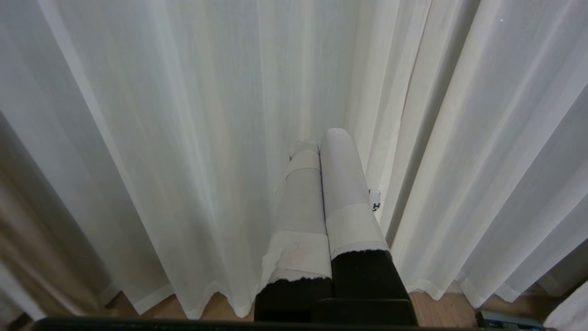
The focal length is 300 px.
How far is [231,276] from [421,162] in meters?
0.652

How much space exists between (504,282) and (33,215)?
1.436 metres

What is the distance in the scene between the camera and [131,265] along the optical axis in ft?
3.217

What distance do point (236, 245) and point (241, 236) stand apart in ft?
0.114

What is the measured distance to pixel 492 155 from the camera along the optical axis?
28.44 inches

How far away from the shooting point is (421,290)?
1.180 m

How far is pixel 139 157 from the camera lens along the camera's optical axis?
69.5 cm

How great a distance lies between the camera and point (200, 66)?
0.528 metres

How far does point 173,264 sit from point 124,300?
39.0 cm

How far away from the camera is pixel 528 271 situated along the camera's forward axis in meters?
1.037

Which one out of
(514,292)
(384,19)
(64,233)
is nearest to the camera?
(384,19)

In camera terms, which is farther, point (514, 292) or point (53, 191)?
point (514, 292)

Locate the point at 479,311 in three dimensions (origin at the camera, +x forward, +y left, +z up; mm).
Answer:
(1140, -713, -563)

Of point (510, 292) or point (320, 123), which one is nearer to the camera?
point (320, 123)

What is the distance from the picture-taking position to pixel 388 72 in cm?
49.2

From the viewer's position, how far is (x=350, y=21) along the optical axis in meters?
0.493

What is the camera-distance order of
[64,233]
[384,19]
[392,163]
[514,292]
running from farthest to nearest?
1. [514,292]
2. [64,233]
3. [392,163]
4. [384,19]

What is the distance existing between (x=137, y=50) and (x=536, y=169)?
0.990 m

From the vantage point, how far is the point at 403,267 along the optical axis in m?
1.002

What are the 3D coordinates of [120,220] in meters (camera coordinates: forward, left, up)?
(0.864, 0.515, -0.157)

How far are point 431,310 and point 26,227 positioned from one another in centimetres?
133.2

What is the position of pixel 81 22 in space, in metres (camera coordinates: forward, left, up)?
(0.501, 0.366, 0.246)
